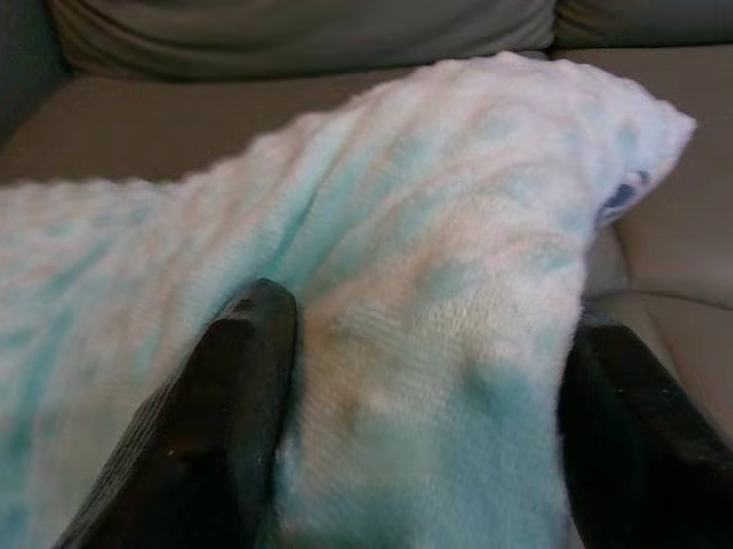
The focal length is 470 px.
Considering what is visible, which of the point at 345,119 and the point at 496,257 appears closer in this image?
the point at 496,257

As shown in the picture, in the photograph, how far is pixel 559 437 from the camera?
72 mm

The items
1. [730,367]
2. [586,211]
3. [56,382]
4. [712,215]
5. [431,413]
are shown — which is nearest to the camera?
[431,413]

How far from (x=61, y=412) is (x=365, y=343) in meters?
0.08

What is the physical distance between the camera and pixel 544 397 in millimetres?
65

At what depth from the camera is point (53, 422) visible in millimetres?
105

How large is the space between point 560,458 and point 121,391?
85mm

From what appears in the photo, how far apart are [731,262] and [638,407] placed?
0.31m

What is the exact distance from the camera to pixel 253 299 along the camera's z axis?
92mm

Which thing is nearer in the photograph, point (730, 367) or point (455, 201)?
point (455, 201)

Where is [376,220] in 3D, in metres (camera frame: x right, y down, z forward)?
(0.002, -0.010, 0.096)

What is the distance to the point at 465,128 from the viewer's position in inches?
3.94

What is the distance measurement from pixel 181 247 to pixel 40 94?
0.48 metres

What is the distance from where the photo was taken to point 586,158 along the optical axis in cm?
10.4

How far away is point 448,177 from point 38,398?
10.9cm

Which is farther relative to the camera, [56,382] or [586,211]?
[56,382]

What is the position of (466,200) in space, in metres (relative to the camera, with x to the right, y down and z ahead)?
(0.018, -0.013, 0.084)

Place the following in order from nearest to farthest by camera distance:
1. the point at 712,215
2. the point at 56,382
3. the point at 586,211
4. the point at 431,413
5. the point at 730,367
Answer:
the point at 431,413 < the point at 586,211 < the point at 56,382 < the point at 730,367 < the point at 712,215

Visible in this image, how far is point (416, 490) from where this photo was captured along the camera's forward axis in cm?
6.3

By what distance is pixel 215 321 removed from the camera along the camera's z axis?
0.264 ft

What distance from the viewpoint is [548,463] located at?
0.216 feet

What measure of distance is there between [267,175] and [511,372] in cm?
8.1

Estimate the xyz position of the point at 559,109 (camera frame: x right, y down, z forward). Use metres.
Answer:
(0.046, -0.039, 0.110)
